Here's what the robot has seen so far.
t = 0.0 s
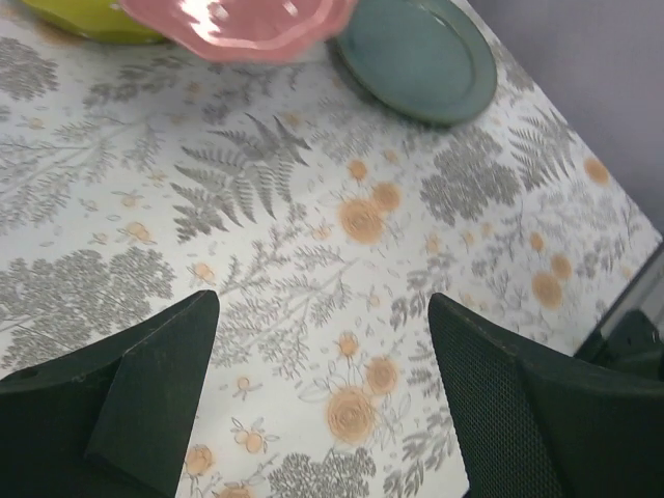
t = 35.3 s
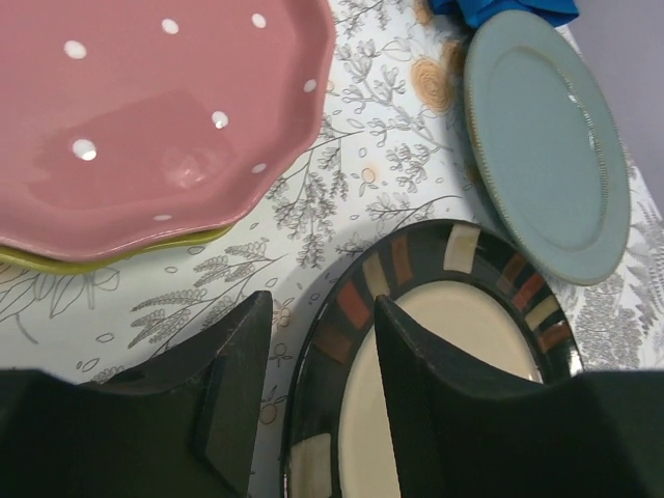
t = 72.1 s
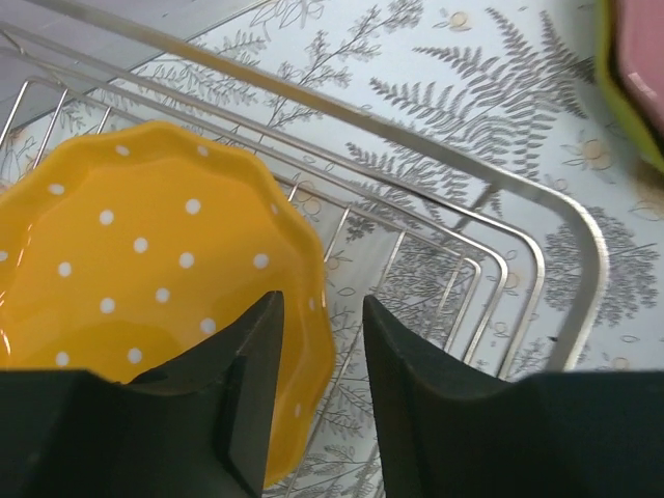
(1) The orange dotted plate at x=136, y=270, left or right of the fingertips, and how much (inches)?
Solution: Approximately 3.7 inches to the left.
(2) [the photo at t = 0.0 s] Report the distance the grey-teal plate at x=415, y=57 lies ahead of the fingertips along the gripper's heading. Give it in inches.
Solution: Close to 15.8 inches.
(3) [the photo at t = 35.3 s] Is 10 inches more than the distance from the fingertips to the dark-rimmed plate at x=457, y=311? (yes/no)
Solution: Yes
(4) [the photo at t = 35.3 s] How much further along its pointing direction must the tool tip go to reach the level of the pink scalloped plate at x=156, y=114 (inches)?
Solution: 1.9 inches forward.
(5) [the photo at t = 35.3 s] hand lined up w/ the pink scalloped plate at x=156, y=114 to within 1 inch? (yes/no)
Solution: No
